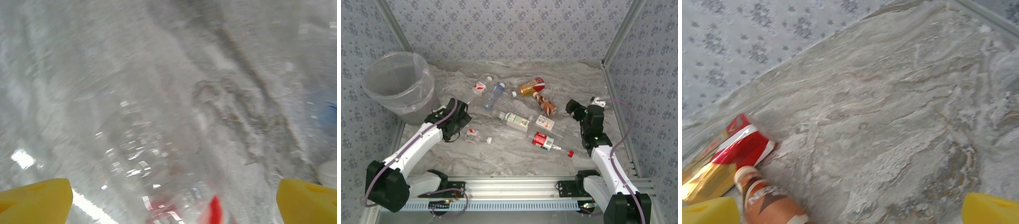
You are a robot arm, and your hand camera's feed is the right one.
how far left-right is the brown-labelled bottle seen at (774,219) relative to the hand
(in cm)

left 7.2

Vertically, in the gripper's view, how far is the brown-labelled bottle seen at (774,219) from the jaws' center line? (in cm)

down 10.8

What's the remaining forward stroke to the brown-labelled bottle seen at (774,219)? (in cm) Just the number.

8.8

